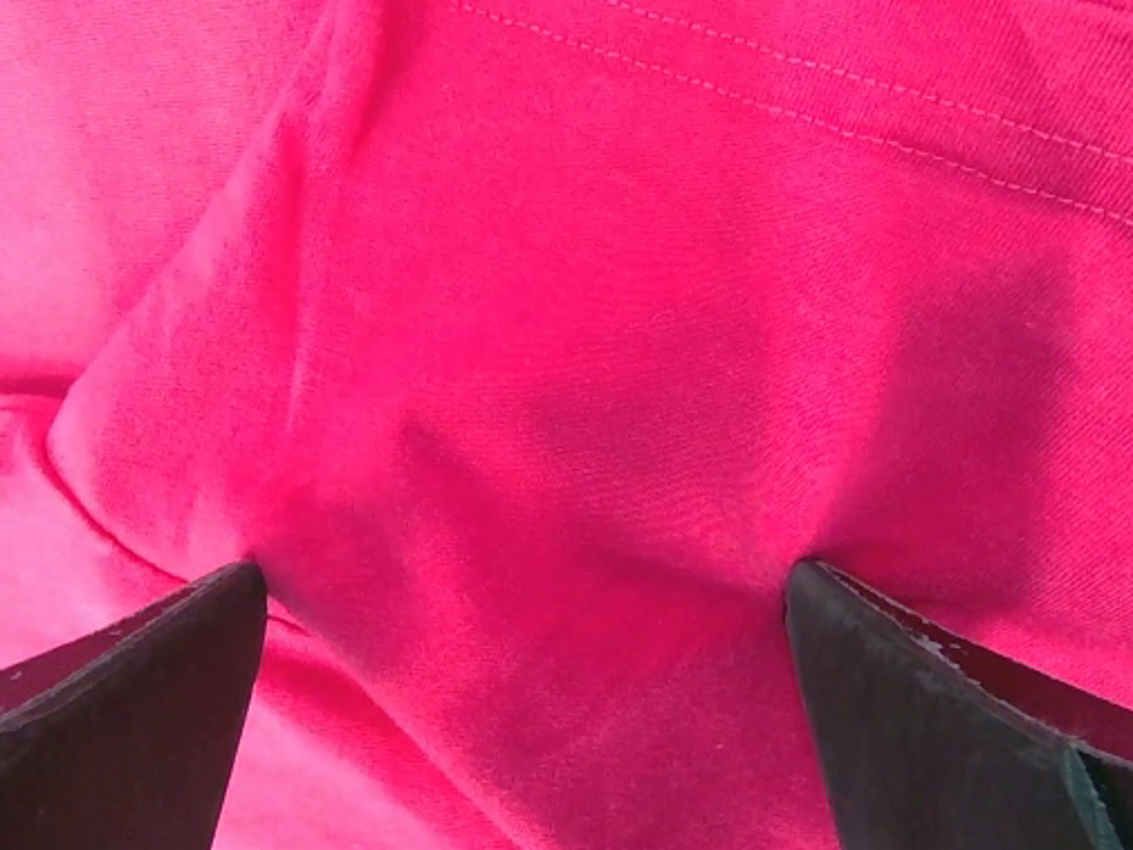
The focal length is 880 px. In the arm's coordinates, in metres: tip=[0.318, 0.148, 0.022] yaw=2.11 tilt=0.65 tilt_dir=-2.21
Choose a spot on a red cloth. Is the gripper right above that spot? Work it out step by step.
Red cloth: at (570, 366)
Spot straight below the gripper: (525, 581)
Gap right in the image ≈ 0.007 m
Gap up in the image ≈ 0.037 m
Image right, in the arm's axes = (cos(yaw), sin(yaw)) = (cos(2.11), sin(2.11)) = (-0.513, 0.858)
Image up, in the arm's axes = (-sin(yaw), cos(yaw)) = (-0.858, -0.513)
Move = gap right · image right + gap up · image up = 0.007 · (-0.513, 0.858) + 0.037 · (-0.858, -0.513) = (-0.035, -0.013) m
New position = tip + move = (0.318, 0.148) + (-0.035, -0.013) = (0.283, 0.135) m
Distance to move = √((-0.035)² + (-0.013)²) = 0.037 m
Lined up (within 0.02 m)? 0.037 ≥ 0.02, so no
